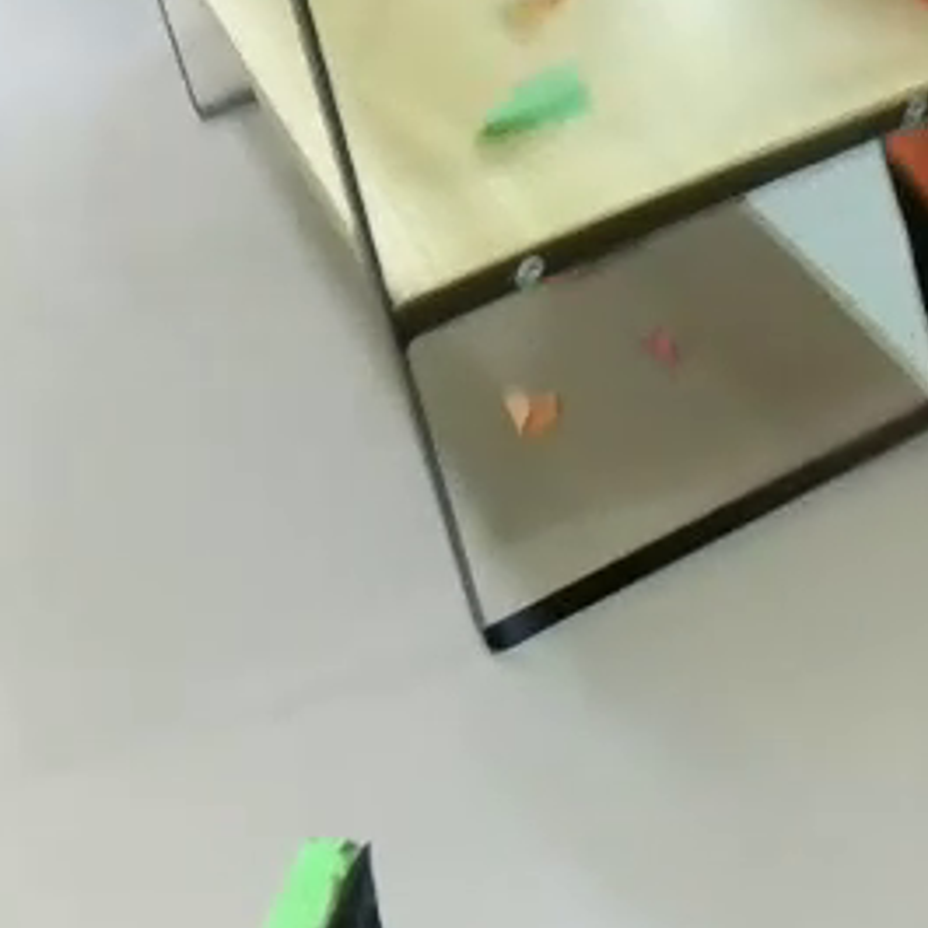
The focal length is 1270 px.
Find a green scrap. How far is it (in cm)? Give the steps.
Position in the image: (551, 96)
Endpoints: (492, 114), (587, 87)
Size in the image = sqrt((587 - 492)^2 + (114 - 87)^2) = 99 px
Real size: about 3.0 cm
Depth = focal length * real size / size in the image = 1270 * 3.0 / 99 = 38.5 cm
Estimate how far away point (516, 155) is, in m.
0.351
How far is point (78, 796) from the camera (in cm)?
41.4
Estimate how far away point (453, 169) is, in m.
0.351
